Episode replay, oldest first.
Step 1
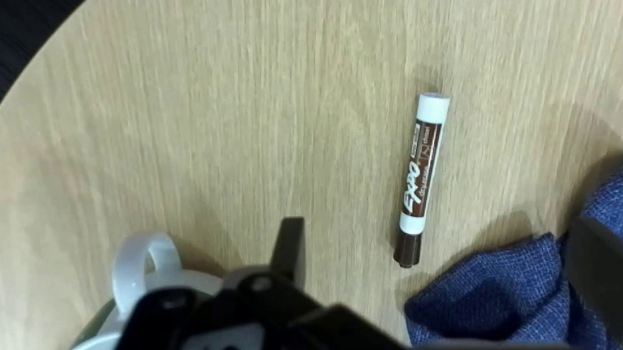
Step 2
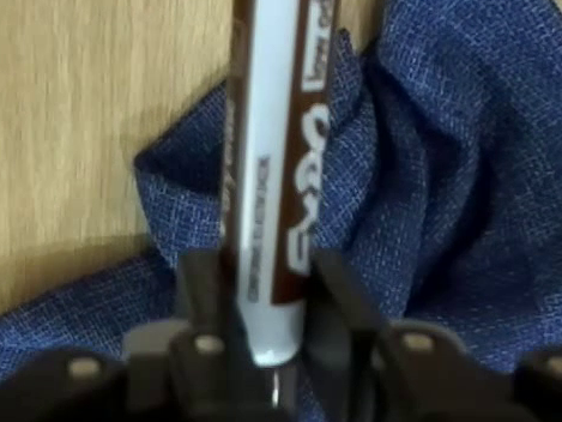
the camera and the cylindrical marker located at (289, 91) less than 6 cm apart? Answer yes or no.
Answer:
No
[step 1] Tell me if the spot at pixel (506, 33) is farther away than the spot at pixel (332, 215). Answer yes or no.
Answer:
No
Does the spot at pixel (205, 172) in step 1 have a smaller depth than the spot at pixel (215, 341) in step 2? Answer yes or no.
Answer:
No
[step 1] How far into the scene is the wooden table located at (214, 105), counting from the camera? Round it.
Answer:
Roughly 31 cm
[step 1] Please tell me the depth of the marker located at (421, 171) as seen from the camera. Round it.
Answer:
Roughly 30 cm
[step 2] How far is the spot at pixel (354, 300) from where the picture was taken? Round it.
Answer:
Roughly 15 cm
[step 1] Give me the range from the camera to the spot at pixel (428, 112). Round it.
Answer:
Roughly 29 cm
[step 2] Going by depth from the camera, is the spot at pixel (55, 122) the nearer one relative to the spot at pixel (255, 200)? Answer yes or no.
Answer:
No
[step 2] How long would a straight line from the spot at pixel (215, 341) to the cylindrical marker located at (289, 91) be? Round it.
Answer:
Roughly 4 cm
